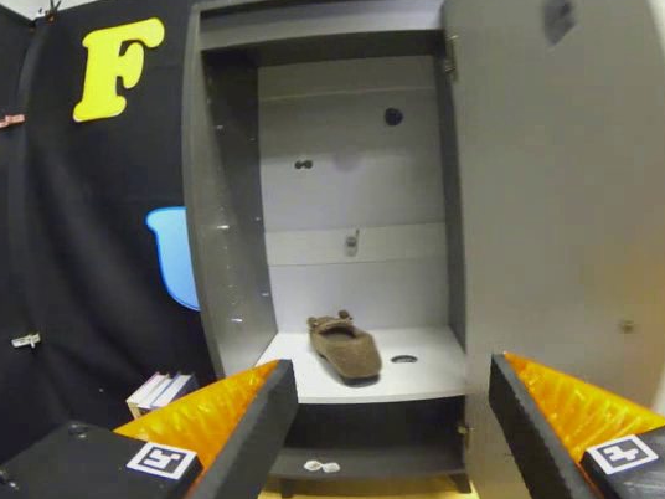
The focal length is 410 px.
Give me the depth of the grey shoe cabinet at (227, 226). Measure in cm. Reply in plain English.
It's roughly 57.9 cm from the lens.
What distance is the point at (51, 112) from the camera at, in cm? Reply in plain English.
Approximately 84.4 cm.
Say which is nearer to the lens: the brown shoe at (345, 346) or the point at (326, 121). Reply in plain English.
the brown shoe at (345, 346)
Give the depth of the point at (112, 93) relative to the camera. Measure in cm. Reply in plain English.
Roughly 84.0 cm.
